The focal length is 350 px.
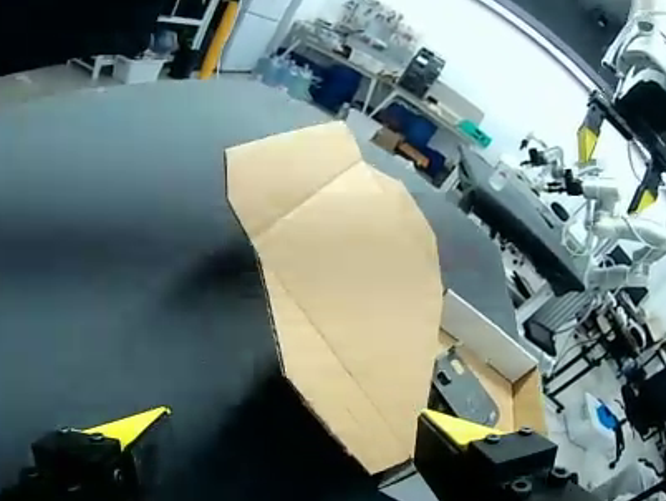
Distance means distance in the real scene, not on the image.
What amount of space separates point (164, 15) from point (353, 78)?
2462 mm

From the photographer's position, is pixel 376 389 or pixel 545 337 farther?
pixel 545 337

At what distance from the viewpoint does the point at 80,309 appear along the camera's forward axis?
0.530 ft

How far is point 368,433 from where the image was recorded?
0.435 ft

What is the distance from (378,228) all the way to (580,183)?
147.2 cm

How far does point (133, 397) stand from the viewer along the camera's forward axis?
0.474ft

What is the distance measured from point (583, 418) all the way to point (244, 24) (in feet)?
16.02

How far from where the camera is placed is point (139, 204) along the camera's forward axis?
0.828 ft

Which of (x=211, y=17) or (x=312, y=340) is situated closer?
(x=312, y=340)

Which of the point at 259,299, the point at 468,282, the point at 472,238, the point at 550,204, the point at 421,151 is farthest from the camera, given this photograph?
the point at 421,151

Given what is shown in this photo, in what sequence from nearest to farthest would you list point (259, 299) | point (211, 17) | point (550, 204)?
point (259, 299)
point (211, 17)
point (550, 204)

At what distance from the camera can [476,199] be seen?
1.28 metres

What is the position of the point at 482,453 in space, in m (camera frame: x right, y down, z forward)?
(0.035, 0.044, 0.064)

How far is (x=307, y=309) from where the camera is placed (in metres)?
0.14

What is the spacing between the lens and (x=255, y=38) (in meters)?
3.75

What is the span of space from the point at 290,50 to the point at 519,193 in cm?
371.3

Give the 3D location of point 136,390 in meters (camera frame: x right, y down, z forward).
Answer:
(-0.100, 0.070, 0.148)

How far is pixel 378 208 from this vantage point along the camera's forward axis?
25.6 centimetres

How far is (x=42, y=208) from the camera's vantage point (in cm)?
19.4

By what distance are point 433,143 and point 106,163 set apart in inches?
185.46

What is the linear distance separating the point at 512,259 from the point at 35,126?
4275 millimetres

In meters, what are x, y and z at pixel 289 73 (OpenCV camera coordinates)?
(-0.433, -1.964, 3.507)

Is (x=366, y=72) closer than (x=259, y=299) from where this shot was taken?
No
